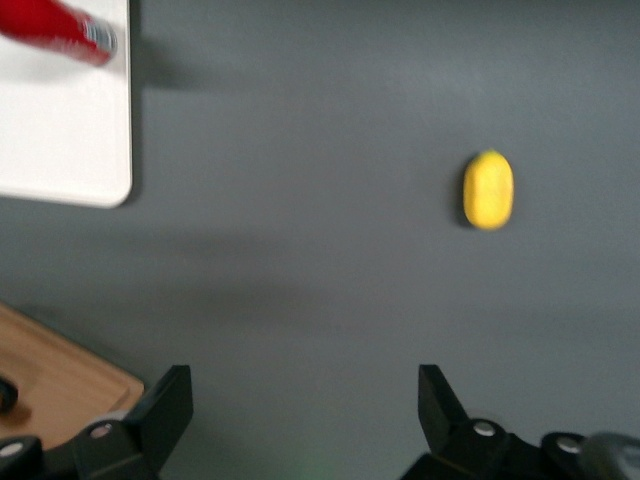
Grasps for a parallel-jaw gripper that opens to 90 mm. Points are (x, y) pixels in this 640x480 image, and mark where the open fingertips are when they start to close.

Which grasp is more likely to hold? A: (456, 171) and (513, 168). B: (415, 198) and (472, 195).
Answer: A

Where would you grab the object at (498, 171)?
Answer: [[455, 218], [512, 163]]

